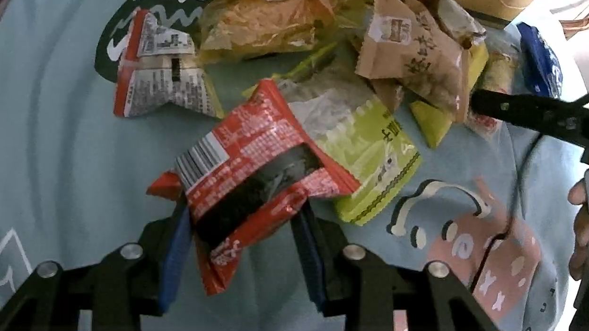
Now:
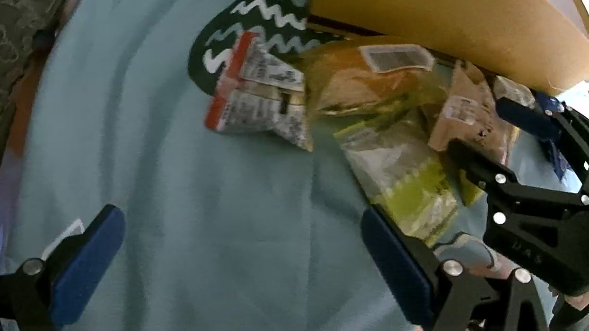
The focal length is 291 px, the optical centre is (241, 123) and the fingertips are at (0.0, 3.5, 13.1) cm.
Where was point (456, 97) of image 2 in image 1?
[384, 18]
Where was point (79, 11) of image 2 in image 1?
out of view
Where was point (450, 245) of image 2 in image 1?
[418, 197]
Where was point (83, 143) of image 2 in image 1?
[10, 156]
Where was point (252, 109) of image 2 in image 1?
[149, 85]
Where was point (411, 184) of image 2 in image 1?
[347, 134]
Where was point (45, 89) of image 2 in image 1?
out of view
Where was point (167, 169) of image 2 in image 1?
[83, 167]
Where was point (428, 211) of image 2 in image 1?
[378, 162]
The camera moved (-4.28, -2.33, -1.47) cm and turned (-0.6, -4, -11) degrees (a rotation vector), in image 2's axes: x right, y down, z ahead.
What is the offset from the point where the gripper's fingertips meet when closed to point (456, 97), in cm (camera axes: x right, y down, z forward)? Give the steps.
Match in image 1: (384, 18)
Lens distortion: large, but it mostly cancels out here
With the camera's turn undone = (384, 18) rotated by (0.6, 4, 11) degrees = (429, 43)
Shift in y = 43 - 97 = -54 px
Pixels from centre = 43 - 123 = -80 px
Depth = (focal length × move down - pixels from centre × move ahead) / shift = (291 × (-2.33) - (-80) × (-1.47)) / (-54) = (-678.03 - 117.6) / (-54) = -795.63 / (-54) = 14.7 cm
Right of the camera ≈ 13.7 cm
Down from the camera ≈ -1.7 cm
From the fingertips = (right, down, depth) - fingertips = (13.7, -1.7, 14.7) - (0.0, 3.5, 13.1) = (13.7, -5.2, 1.6) cm
Would the fingertips close on that exact spot? no
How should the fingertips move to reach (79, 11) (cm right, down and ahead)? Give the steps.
Match in image 1: out of view, so can't triangulate
Estimated depth ≈ 20.0 cm
Right of the camera ≈ -13.4 cm
Down from the camera ≈ -9.3 cm
From the fingertips = (right, down, depth) - fingertips = (-13.4, -9.3, 20.0) - (0.0, 3.5, 13.1) = (-13.4, -12.8, 6.9) cm
Would the fingertips close on that exact spot? no
